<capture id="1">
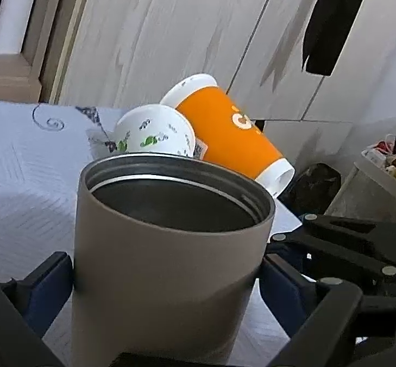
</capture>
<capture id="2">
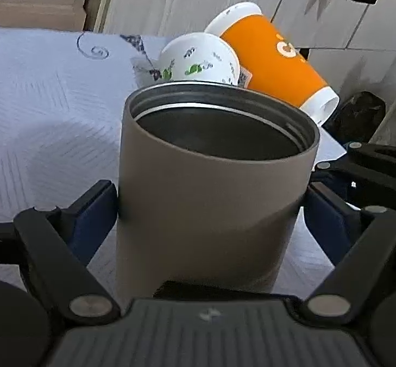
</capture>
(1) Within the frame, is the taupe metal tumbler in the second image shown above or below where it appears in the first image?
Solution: above
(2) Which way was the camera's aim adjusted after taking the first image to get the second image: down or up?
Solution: down
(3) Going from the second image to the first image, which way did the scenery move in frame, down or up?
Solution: down
